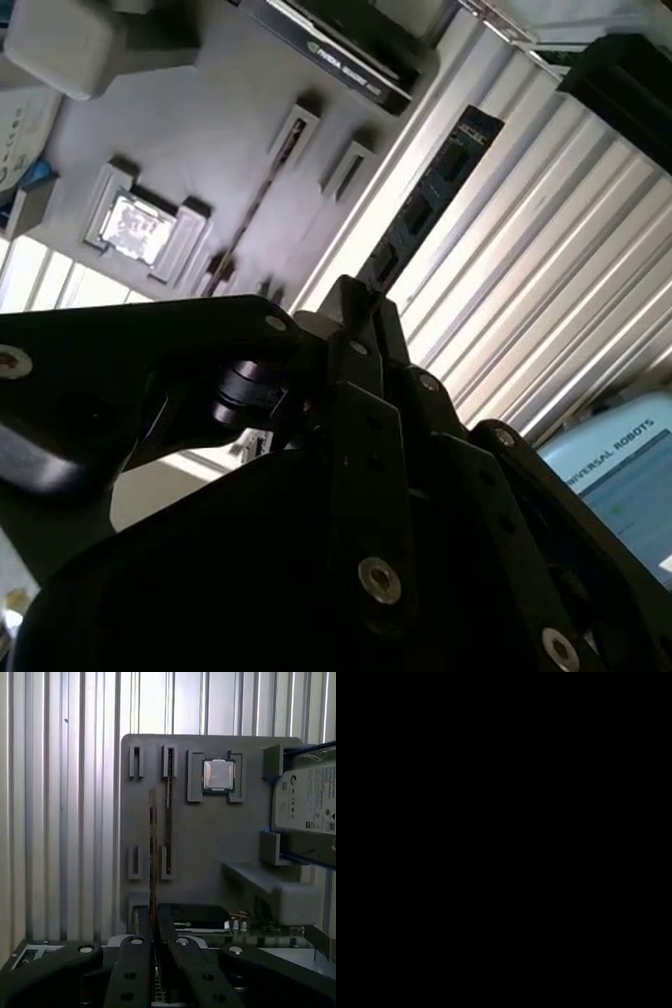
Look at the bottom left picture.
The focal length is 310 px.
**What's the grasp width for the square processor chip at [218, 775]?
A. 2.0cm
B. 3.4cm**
B

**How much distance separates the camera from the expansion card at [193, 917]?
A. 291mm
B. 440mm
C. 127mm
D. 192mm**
A

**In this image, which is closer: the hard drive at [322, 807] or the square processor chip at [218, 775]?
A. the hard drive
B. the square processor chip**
A

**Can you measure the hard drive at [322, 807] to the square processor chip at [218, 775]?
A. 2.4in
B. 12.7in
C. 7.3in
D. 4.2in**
D

